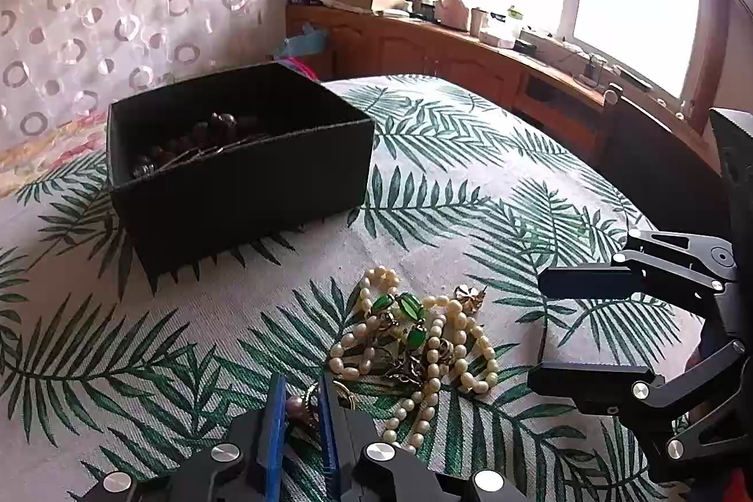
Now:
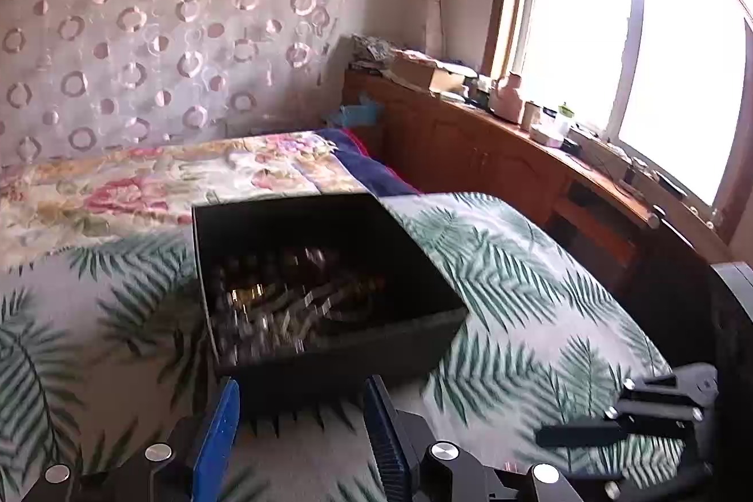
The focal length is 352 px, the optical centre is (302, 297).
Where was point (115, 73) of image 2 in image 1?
[54, 54]
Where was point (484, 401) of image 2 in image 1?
[425, 227]
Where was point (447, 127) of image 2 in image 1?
[394, 42]
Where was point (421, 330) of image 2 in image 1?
[317, 136]
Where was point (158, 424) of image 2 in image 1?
[89, 293]
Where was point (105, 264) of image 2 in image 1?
[46, 188]
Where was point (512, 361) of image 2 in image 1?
[455, 194]
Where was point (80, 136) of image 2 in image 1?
[31, 121]
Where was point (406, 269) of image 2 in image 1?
[315, 112]
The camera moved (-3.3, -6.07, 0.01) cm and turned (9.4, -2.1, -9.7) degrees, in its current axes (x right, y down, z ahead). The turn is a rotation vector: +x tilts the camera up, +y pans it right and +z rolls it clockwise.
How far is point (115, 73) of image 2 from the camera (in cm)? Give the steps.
In image 1: (54, 54)
Lens distortion: too large to triangulate
Depth ≈ 136.9 cm
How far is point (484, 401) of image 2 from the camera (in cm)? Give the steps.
In image 1: (425, 227)
Lens distortion: too large to triangulate
Depth ≈ 19.2 cm
